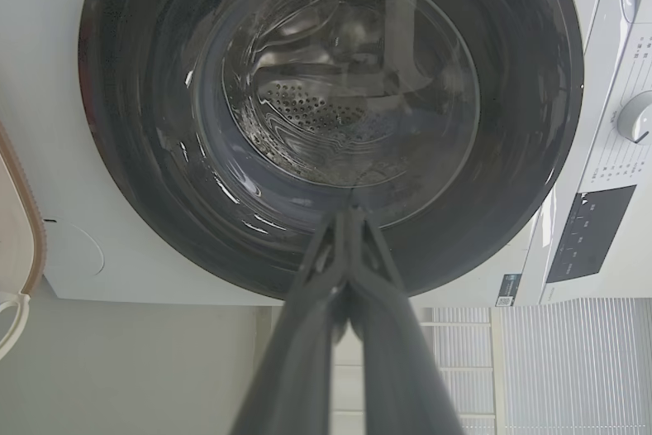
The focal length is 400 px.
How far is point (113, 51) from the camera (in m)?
0.375
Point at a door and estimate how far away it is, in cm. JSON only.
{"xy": [169, 112], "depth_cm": 42.0}
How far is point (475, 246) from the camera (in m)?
0.484
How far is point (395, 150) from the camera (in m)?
0.495
